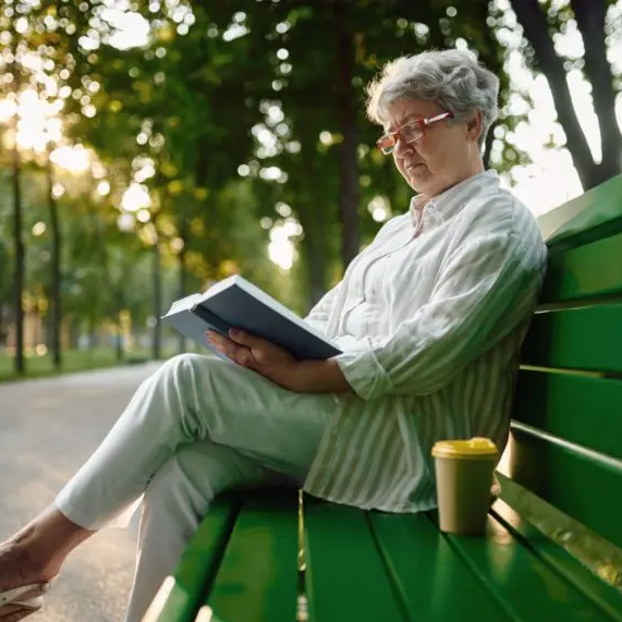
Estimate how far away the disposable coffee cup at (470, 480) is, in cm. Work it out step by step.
Endpoints: (465, 439), (465, 535)
Actual span ≈ 21.8 cm
Apparent span = 535 - 439 = 96 px
Focal length ≈ 920 px
Depth = focal length * actual span / apparent span = 920 * 21.8 / 96 = 208.9 cm
